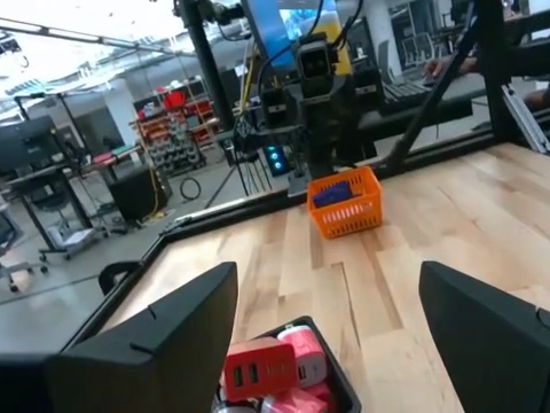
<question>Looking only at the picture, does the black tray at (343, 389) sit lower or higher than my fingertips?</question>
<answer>lower</answer>
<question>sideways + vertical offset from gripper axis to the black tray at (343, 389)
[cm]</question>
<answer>1.9 centimeters right and 13.6 centimeters down</answer>
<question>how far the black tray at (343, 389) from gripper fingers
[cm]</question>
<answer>16.5 centimeters</answer>
